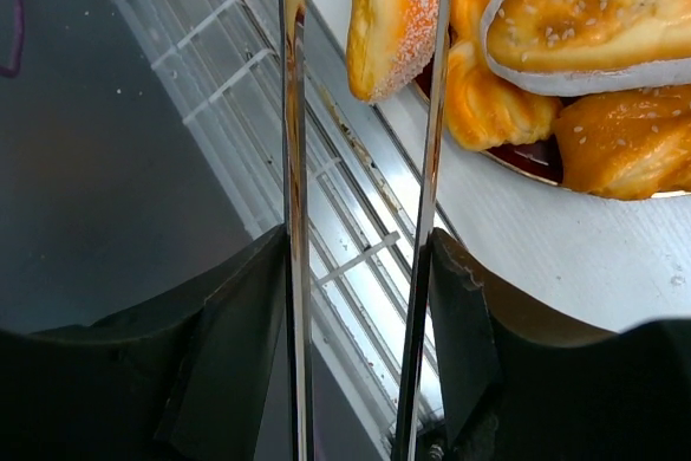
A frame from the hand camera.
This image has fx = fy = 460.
From the fingertips, the distance to the sesame oval roll near [644, 6] comes to 16 centimetres.
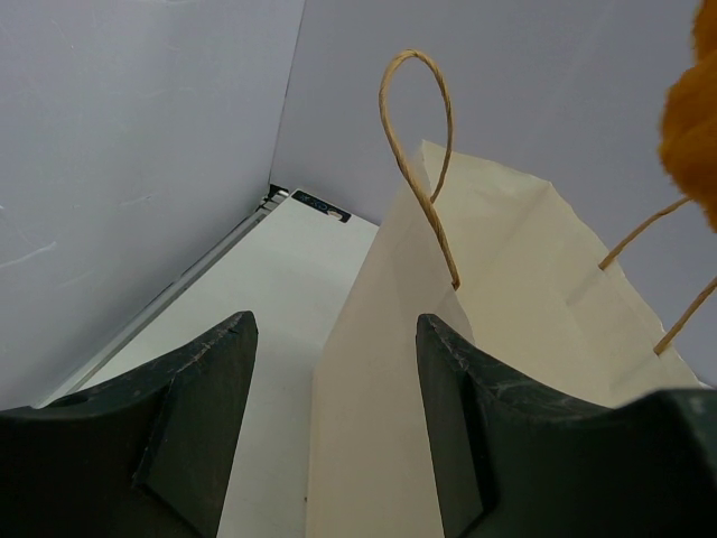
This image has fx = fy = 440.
From the fingertips, the distance to the bag near [536, 296] comes to 23 centimetres.
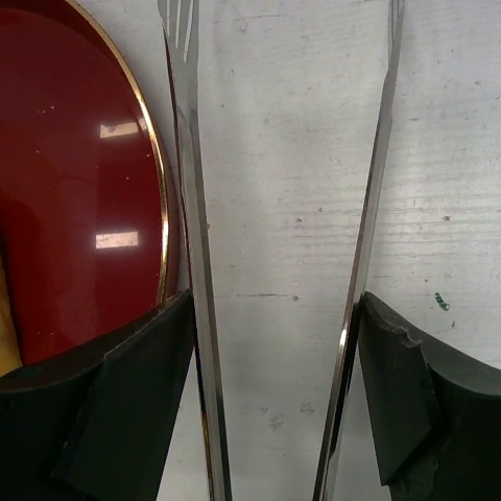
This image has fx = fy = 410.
From the fingertips, the distance to the red plate near [62, 153] comes to 15 centimetres.
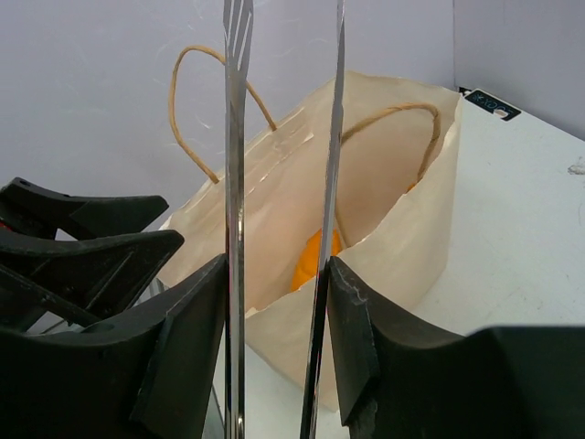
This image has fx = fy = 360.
From the fingertips, the distance to the bag near [395, 230] comes to 15 centimetres.
